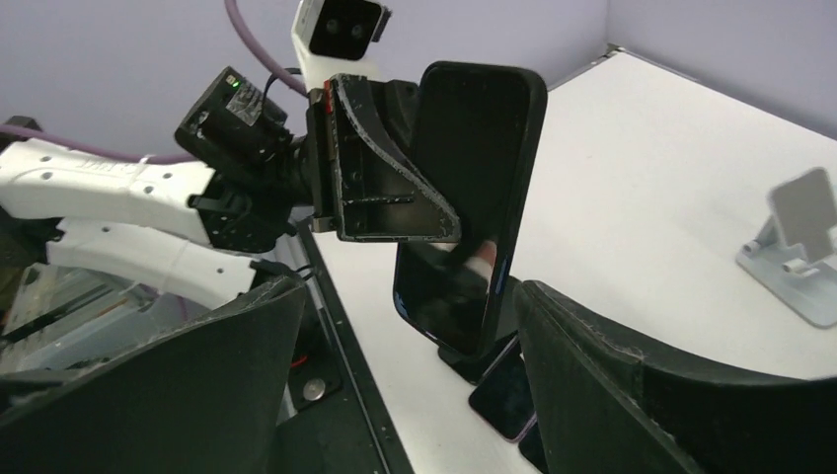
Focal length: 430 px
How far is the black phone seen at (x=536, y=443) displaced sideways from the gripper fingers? Roughly 0.033 m right for the black phone seen at (x=536, y=443).
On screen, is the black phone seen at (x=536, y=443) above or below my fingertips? The black phone seen at (x=536, y=443) appears below the fingertips in the camera image.
